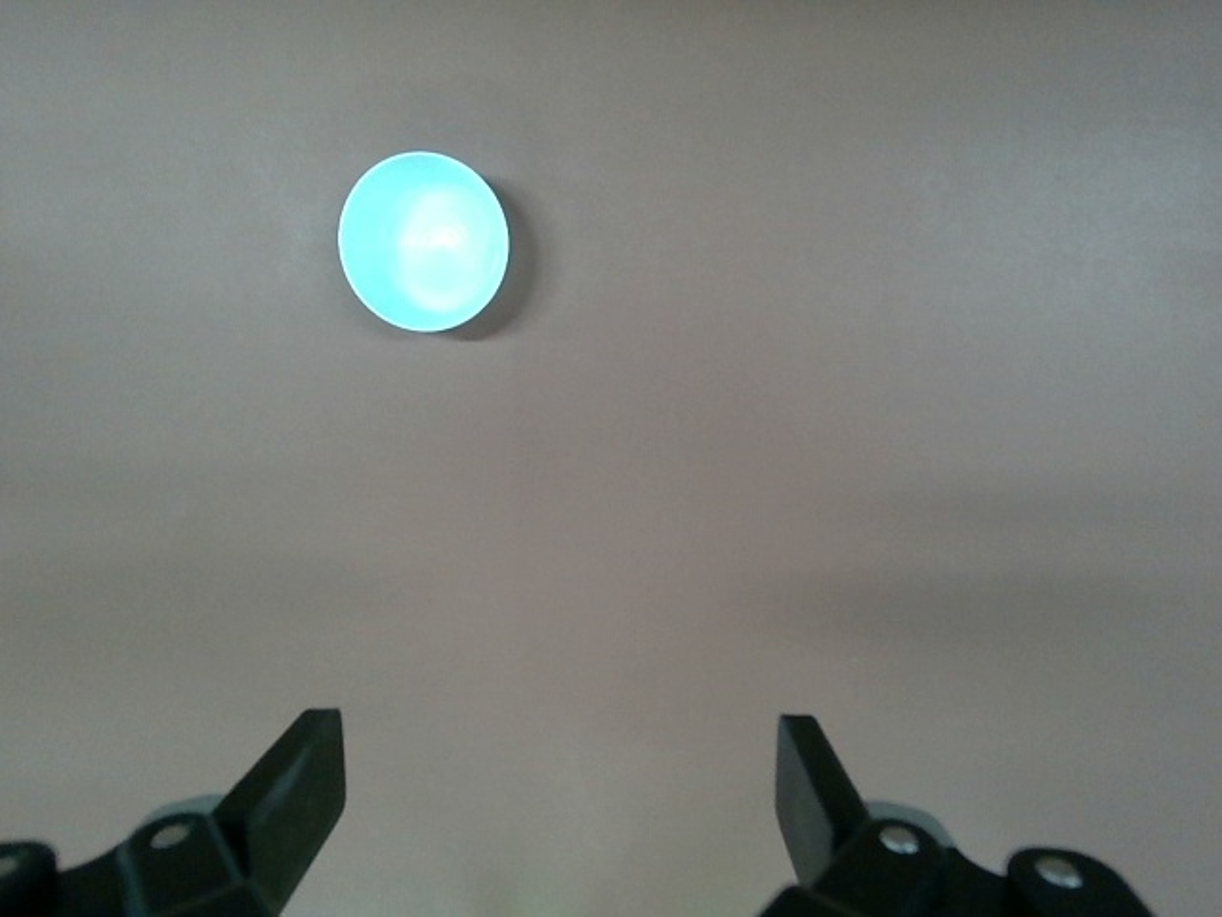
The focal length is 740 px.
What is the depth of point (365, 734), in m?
0.63
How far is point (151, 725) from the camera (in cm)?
64.2
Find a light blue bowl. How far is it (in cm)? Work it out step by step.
Location: (422, 220)
Endpoints: (345, 203), (501, 280)
Span in pixels = sqrt((501 - 345)**2 + (280 - 203)**2) = 174 px
Real span ~ 12.0 cm
Distance from the camera = focal length * real span / span in pixels = 740 * 12.0 / 174 = 51.0 cm
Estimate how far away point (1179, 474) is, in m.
0.55
